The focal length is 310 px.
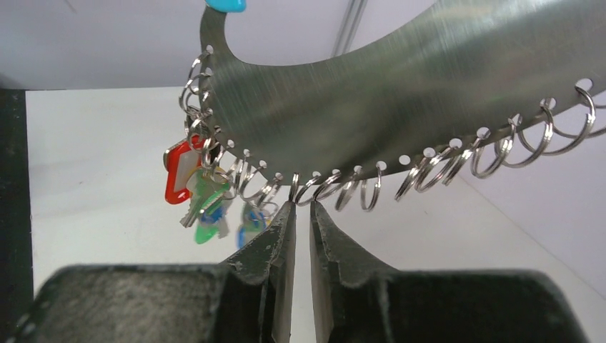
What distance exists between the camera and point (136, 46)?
0.583 meters

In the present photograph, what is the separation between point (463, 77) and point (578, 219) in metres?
0.568

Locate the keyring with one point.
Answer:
(370, 193)

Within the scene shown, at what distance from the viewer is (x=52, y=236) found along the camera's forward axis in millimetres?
328

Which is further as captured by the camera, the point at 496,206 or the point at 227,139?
the point at 496,206

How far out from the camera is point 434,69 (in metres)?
0.109

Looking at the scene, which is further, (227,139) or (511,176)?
(511,176)

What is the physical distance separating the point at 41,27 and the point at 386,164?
633mm

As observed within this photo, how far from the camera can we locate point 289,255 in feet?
0.305

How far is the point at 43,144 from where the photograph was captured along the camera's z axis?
0.414 m

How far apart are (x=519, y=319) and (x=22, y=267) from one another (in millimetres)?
415

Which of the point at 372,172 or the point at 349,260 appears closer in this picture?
the point at 349,260

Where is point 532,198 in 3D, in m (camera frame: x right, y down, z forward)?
(0.409, 0.048, 0.548)

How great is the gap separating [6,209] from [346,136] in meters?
0.419

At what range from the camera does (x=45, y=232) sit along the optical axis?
329mm

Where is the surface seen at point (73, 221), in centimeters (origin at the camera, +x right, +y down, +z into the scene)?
(-26.5, 5.7, 34.7)

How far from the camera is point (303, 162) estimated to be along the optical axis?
142mm

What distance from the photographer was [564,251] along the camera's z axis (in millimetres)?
524
